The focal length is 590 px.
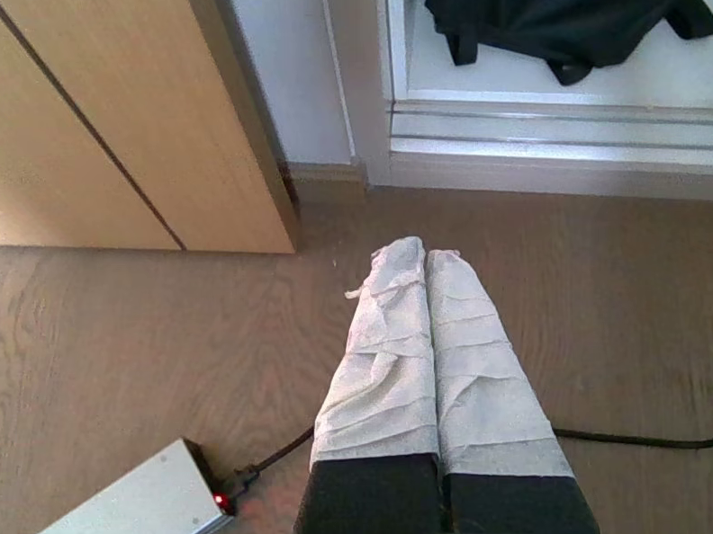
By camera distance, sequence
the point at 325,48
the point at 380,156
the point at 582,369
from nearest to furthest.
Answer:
the point at 325,48, the point at 582,369, the point at 380,156

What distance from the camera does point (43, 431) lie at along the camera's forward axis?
2.439ft

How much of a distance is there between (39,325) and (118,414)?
0.609 feet

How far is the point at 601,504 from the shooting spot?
25.38 inches

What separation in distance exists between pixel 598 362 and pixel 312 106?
475 millimetres

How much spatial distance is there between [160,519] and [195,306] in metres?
0.28

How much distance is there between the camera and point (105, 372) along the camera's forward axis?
2.536 feet

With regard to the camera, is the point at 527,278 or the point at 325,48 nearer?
the point at 325,48

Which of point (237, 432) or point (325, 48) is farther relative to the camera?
point (237, 432)

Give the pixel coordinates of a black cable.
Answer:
(687, 443)

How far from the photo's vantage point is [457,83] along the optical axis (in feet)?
2.77

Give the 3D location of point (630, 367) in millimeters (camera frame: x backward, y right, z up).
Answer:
(-715, 342, -125)

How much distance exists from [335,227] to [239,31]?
0.32m

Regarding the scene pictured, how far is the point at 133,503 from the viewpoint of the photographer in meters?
0.64

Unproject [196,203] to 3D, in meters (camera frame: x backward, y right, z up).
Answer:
(-0.703, -0.190, 0.075)

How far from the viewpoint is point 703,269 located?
768mm

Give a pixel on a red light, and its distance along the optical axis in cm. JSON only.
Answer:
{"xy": [221, 501], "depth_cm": 64.2}

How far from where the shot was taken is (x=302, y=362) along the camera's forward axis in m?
0.76

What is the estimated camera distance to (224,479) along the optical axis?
0.70 metres
